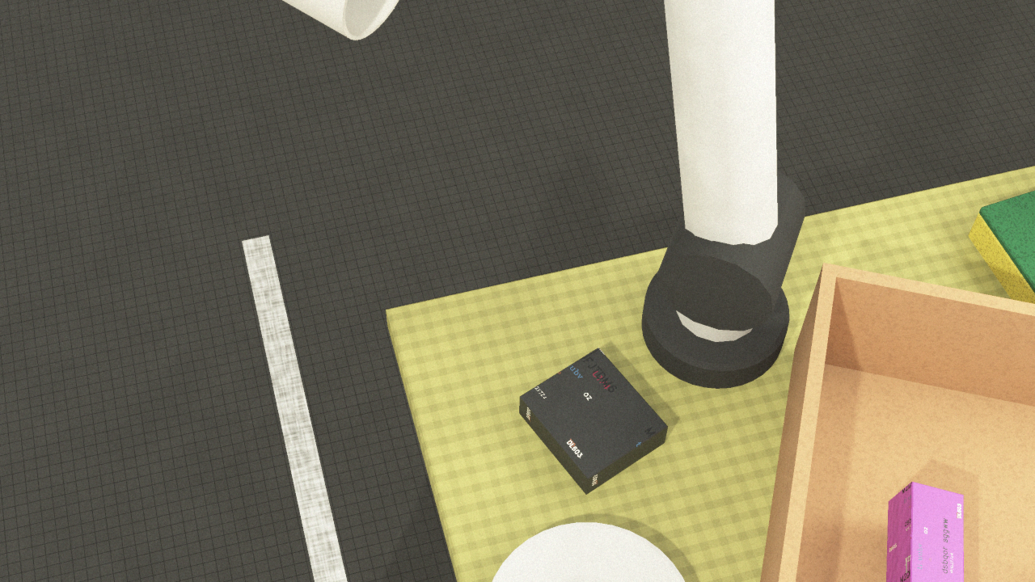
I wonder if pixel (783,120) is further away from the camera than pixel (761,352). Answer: Yep.
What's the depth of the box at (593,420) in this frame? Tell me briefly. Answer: The depth at the box at (593,420) is 1.09 m.
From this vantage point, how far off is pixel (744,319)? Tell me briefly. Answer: From the lens, pixel (744,319) is about 1.06 m away.
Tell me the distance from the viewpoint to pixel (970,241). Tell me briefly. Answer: Looking through the camera, pixel (970,241) is about 1.22 m away.
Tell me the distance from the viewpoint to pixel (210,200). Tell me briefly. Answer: By my estimate, pixel (210,200) is 2.24 m from the camera.
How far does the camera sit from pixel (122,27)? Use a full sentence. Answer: From the viewpoint of this photo, pixel (122,27) is 2.44 m away.
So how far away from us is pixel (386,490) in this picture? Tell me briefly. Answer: The depth at pixel (386,490) is 1.97 m.
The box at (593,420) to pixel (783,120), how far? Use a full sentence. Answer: The distance separating the box at (593,420) and pixel (783,120) is roughly 1.37 m.
